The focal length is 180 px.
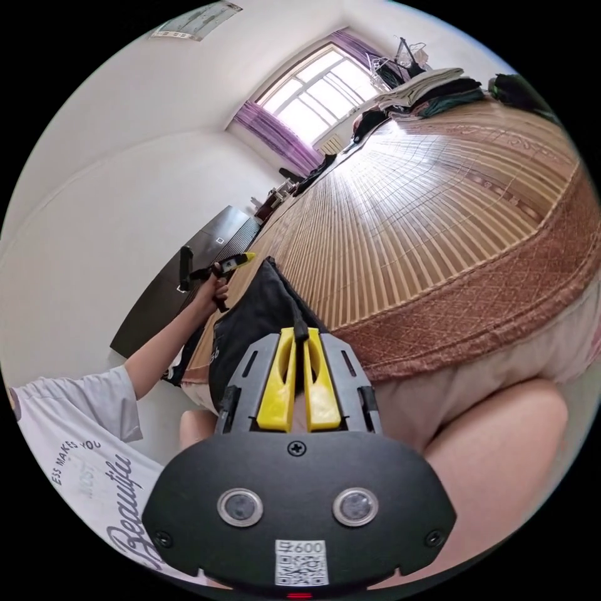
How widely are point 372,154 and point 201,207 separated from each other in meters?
2.13

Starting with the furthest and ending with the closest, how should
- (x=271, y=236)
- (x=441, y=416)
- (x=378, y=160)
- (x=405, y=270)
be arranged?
(x=271, y=236) > (x=378, y=160) > (x=405, y=270) > (x=441, y=416)

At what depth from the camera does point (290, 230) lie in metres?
0.69

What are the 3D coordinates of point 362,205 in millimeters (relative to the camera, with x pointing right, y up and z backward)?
(137, 213, -326)

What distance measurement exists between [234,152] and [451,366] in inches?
167.84

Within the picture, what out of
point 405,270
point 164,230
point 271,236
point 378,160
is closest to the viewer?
point 405,270

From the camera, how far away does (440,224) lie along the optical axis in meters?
0.14

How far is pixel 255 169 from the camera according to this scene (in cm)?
288.4

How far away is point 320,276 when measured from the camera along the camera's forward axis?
0.975ft

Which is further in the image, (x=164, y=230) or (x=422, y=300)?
(x=164, y=230)

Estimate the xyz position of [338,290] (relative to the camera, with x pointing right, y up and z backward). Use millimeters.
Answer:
(56, 22, -236)

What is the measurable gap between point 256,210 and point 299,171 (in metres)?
1.92

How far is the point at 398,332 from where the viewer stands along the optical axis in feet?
0.43

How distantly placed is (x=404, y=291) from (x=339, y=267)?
0.430ft

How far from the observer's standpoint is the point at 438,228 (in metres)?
0.14

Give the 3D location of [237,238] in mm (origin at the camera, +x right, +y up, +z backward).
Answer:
(-726, 820, -1988)

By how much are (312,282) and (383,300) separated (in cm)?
16.6

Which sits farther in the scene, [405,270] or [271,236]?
[271,236]

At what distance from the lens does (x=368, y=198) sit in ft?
1.06

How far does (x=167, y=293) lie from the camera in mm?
1266

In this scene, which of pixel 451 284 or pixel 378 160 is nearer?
pixel 451 284

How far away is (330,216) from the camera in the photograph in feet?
1.41

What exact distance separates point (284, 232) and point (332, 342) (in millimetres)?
737
